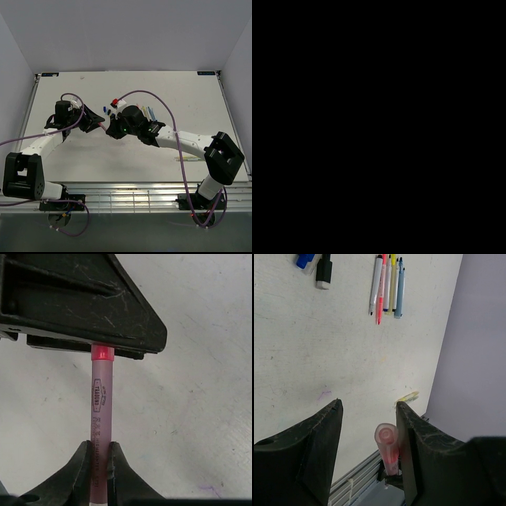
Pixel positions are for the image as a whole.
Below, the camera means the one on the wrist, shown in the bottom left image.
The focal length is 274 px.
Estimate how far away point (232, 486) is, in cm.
25.2
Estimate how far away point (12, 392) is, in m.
0.365
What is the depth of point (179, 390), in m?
0.281
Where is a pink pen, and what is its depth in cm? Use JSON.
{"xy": [102, 415], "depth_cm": 14.1}
